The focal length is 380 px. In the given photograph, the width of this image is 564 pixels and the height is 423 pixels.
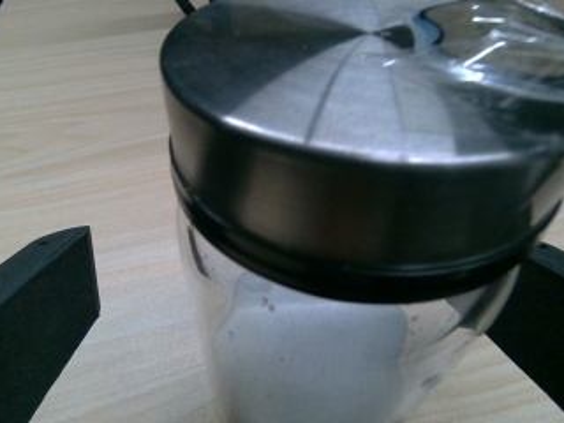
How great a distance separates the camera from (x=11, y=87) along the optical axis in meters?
0.234

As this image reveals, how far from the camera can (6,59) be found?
0.867 ft

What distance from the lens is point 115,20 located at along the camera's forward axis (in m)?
0.339

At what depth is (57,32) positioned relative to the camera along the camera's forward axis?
308 mm

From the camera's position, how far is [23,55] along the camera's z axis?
271 mm

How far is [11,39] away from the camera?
29.2 centimetres
